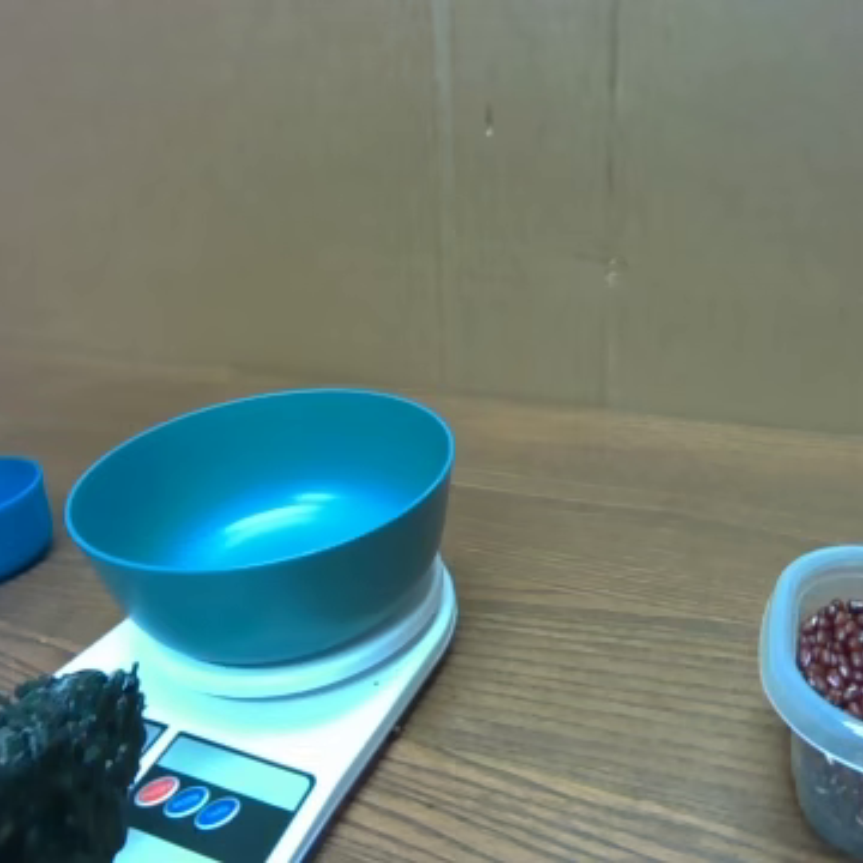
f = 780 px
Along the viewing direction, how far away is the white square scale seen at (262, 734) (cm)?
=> 31.1
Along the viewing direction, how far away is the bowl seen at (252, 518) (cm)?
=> 41.9
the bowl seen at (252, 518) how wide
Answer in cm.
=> 13.5
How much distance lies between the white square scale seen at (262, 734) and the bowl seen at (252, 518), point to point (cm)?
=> 13.7
